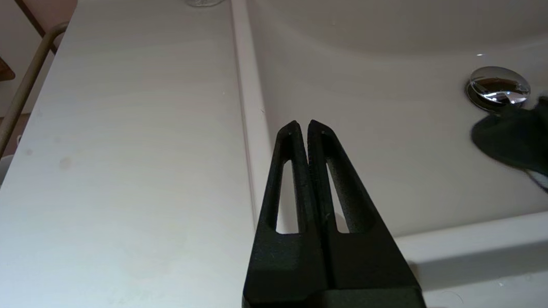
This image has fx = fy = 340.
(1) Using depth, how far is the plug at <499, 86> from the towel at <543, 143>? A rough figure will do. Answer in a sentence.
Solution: A string stretched from the plug at <499, 86> to the towel at <543, 143> would measure 4 inches.
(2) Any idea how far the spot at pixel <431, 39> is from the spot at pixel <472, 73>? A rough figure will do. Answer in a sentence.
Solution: Between the spot at pixel <431, 39> and the spot at pixel <472, 73>, the distance is 3 inches.
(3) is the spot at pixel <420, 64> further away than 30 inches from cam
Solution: No
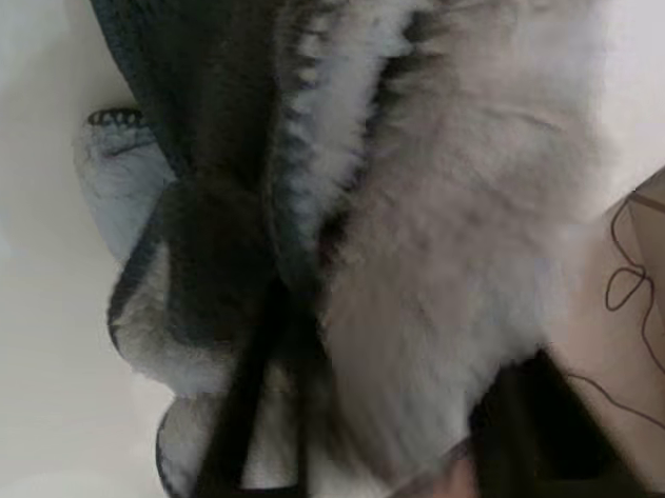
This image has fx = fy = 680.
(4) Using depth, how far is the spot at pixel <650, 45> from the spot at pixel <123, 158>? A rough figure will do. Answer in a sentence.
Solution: A string stretched from the spot at pixel <650, 45> to the spot at pixel <123, 158> would measure 7 inches.
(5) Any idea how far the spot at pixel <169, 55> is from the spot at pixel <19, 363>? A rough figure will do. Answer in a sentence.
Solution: Between the spot at pixel <169, 55> and the spot at pixel <19, 363>, the distance is 4 inches.
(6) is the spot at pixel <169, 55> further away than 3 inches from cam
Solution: Yes
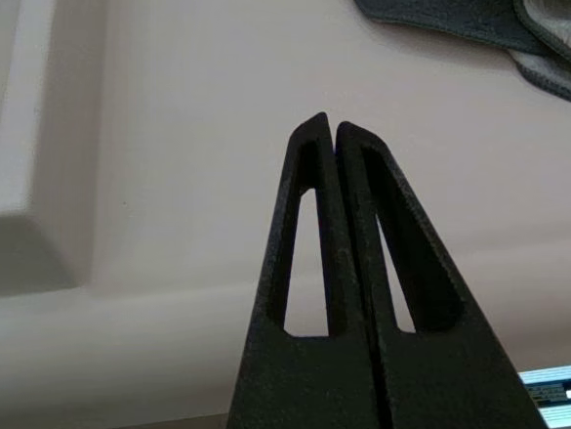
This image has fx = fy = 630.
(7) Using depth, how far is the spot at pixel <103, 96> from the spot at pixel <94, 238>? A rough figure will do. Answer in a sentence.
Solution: A string stretched from the spot at pixel <103, 96> to the spot at pixel <94, 238> would measure 3 inches.
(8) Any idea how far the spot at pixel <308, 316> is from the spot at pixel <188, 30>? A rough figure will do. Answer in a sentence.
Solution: Between the spot at pixel <308, 316> and the spot at pixel <188, 30>, the distance is 7 inches.
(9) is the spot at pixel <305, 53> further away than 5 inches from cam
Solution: Yes
